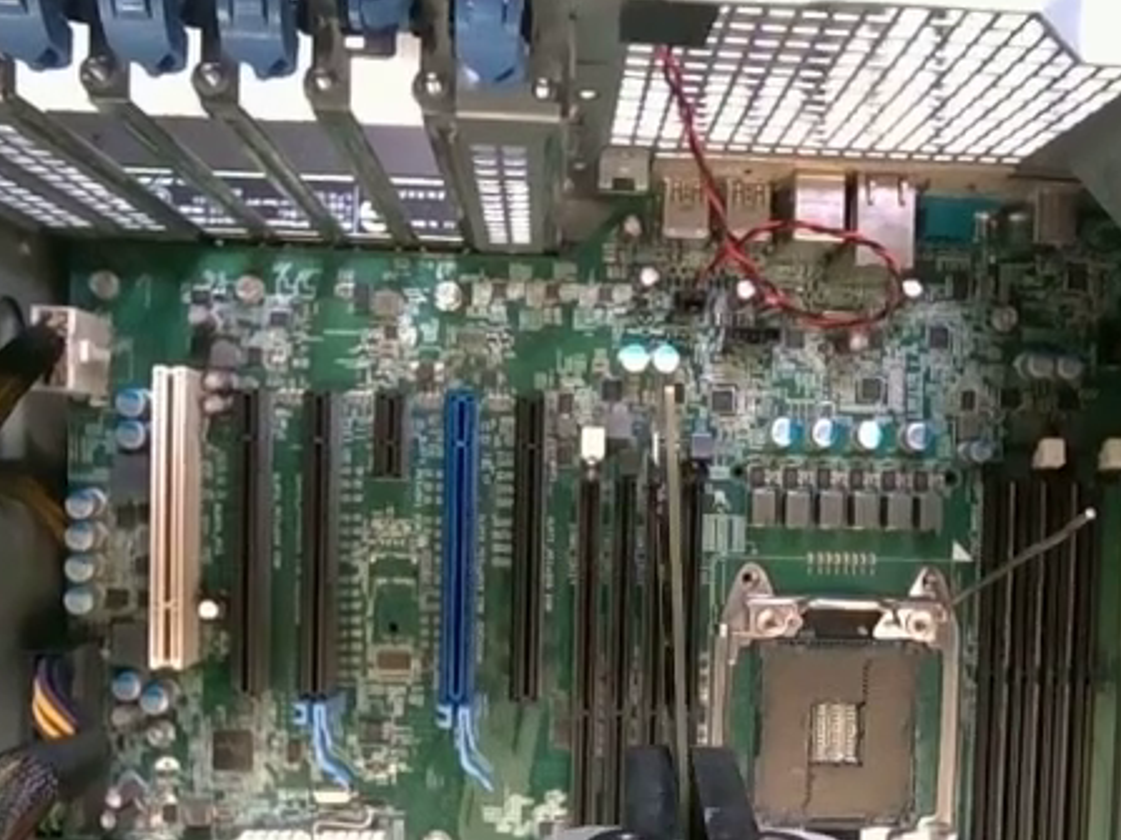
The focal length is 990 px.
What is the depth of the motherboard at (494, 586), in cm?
30.0
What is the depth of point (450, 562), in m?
0.290
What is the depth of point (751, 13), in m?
0.177
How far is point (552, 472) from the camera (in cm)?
29.9
